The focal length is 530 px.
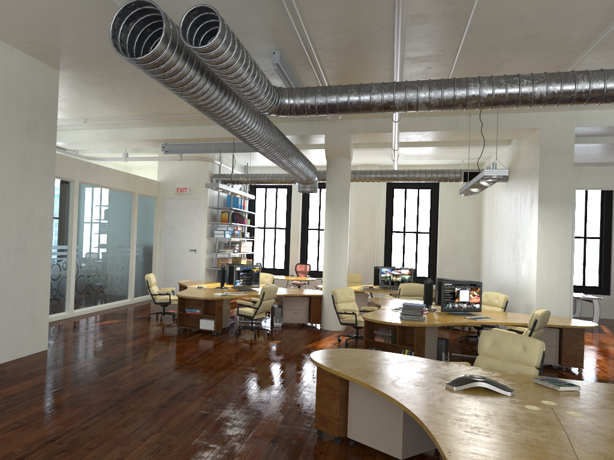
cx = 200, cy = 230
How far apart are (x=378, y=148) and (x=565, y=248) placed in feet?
16.1

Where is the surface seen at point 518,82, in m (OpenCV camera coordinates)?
(3.29, -1.53, 5.50)

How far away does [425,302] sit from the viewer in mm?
9053

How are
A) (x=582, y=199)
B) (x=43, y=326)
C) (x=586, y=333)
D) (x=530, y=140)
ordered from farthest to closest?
(x=582, y=199) > (x=586, y=333) > (x=530, y=140) > (x=43, y=326)

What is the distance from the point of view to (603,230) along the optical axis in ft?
50.7

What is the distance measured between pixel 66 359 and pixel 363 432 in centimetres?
457

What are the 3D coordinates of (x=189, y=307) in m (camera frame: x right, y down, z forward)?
(-0.22, 1.56, 10.67)

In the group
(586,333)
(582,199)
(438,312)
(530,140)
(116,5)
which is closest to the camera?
(116,5)

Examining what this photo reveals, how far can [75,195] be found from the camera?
11.7 metres

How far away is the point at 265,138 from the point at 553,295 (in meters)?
6.25

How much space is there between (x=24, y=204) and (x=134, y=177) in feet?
22.0

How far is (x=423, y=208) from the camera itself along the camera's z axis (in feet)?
79.5

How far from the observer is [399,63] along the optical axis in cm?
628

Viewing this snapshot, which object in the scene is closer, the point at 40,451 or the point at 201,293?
the point at 40,451

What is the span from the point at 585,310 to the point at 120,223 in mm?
13514

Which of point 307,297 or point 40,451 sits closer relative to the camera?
point 40,451

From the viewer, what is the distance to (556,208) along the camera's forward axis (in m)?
9.73

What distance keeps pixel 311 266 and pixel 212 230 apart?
32.4 feet

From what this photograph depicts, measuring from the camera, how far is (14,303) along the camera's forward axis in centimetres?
765

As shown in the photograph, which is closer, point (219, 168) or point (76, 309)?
point (76, 309)

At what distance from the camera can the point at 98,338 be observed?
950cm

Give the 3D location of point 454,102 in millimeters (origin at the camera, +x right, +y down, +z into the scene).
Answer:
(2732, -1373, 5731)

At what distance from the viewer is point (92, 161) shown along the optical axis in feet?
58.2
